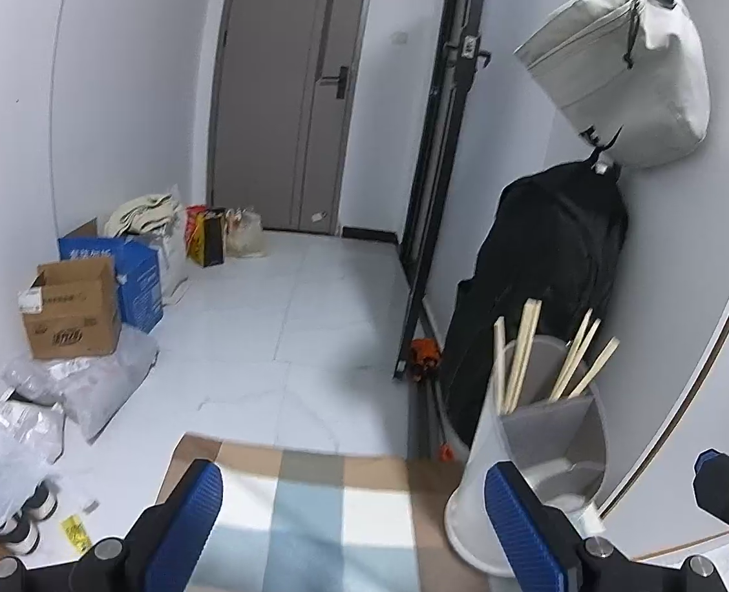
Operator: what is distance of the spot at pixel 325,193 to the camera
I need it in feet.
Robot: 7.9 ft
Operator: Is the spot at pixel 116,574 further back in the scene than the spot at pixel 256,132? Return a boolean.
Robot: False
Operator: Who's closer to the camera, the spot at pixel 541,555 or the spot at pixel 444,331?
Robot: The spot at pixel 541,555
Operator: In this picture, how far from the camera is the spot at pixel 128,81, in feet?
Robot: 4.0 ft
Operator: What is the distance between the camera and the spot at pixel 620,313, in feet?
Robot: 1.6 ft
